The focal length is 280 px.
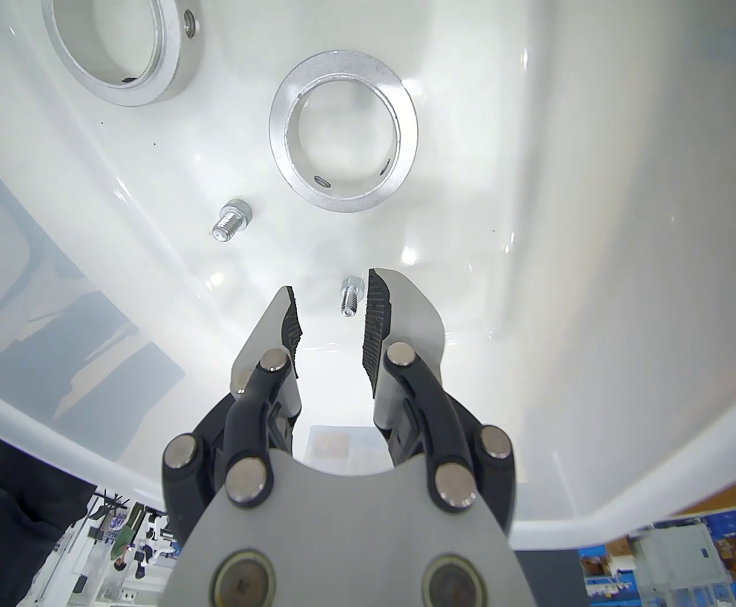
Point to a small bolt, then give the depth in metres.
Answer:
[351, 296], 0.143 metres

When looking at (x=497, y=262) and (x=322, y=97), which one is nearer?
(x=322, y=97)

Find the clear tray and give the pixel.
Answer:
(603, 299)

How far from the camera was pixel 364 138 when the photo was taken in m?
0.101

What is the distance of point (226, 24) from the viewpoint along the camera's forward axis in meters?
0.083

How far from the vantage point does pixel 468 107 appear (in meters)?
0.092

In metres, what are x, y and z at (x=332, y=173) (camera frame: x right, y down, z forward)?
(-0.010, -0.047, 0.110)

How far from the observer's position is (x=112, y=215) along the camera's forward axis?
134 mm

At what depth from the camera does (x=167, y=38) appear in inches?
3.04

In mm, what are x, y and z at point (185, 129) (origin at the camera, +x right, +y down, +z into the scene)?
(-67, -63, 106)

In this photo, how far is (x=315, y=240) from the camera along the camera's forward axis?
13.4 centimetres

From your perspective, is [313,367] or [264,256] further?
[313,367]

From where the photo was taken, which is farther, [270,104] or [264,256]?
[264,256]

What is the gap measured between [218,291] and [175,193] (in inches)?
2.35

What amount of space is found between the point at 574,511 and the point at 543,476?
1.6 cm

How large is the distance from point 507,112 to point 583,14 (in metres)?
0.032

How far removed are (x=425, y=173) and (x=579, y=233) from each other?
0.070 metres

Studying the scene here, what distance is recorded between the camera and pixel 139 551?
14.547ft

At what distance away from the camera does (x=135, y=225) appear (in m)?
0.137

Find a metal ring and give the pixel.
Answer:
[338, 192]
